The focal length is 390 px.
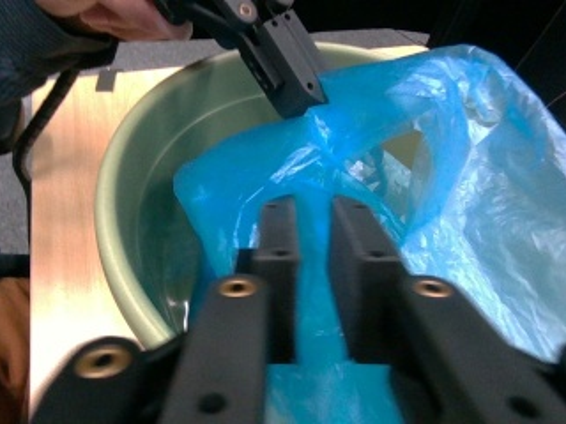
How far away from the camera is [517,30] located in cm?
146.6

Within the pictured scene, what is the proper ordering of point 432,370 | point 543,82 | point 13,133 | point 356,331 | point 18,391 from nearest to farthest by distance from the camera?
1. point 432,370
2. point 356,331
3. point 18,391
4. point 13,133
5. point 543,82

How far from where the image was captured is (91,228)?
0.363 meters

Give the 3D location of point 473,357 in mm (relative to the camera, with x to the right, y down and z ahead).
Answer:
(27, 20, 54)

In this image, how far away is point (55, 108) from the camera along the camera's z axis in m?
0.318

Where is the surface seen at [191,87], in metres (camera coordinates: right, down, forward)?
(-0.050, -0.069, 0.210)

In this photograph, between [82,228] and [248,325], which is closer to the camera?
[248,325]

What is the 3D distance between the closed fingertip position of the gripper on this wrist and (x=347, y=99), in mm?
75

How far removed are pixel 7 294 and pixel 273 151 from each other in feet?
1.252

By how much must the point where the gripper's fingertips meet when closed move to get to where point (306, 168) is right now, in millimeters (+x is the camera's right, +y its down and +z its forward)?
(3, -26, 40)

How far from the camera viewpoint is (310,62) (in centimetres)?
16.1

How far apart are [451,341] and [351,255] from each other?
0.094 ft

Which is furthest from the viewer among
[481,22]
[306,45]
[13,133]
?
[481,22]

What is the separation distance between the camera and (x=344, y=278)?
0.285 feet

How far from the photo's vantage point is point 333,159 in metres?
0.155

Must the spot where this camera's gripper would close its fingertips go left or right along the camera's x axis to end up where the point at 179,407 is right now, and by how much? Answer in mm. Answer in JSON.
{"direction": "left", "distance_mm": 19}

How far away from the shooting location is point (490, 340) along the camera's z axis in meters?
0.058

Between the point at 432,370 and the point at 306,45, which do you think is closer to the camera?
the point at 432,370

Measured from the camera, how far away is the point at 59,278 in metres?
0.329

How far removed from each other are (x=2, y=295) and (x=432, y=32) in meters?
1.664

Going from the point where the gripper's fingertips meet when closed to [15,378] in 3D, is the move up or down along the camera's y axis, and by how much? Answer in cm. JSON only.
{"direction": "down", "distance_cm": 13.4}

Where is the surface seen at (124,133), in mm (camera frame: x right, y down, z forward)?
(-72, -36, 172)

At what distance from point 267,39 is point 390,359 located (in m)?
0.125

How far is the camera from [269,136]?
16.2 centimetres

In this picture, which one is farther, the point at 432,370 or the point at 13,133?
the point at 13,133

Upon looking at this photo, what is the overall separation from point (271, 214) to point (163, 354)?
45 mm

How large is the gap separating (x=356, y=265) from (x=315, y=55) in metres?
0.118
